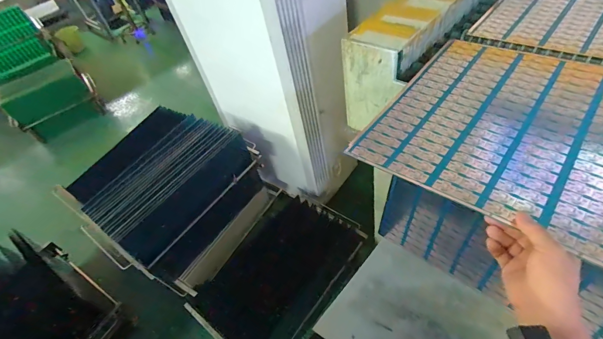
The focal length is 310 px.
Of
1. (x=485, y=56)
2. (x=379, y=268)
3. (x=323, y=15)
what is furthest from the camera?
(x=323, y=15)

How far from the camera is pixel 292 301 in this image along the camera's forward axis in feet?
4.154

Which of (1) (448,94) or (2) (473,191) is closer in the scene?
(2) (473,191)

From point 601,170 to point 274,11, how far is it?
0.844 metres

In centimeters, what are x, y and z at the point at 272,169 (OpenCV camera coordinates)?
(-14.8, 0.1, 161.9)

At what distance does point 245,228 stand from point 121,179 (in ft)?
1.816

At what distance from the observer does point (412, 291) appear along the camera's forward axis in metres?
0.840

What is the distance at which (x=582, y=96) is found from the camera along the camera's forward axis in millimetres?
563

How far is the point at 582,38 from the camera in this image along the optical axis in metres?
0.683

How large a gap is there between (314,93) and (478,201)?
0.856m

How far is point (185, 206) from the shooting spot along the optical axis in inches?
46.71

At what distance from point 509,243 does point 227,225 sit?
1.085 metres

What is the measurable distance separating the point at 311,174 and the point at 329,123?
27.1cm

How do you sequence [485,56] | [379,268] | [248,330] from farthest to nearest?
[248,330] > [379,268] > [485,56]

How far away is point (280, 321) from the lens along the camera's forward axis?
4.050ft

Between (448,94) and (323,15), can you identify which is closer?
(448,94)

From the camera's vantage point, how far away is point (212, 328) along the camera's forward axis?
1230mm

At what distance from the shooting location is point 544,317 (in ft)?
1.091

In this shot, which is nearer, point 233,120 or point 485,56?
point 485,56

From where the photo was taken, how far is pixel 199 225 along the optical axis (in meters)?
1.231

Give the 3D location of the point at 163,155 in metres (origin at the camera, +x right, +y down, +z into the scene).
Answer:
(-0.544, -0.056, 1.240)

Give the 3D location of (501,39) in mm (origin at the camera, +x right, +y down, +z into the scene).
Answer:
(469, -305, 733)

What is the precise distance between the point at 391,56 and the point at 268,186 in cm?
94.9
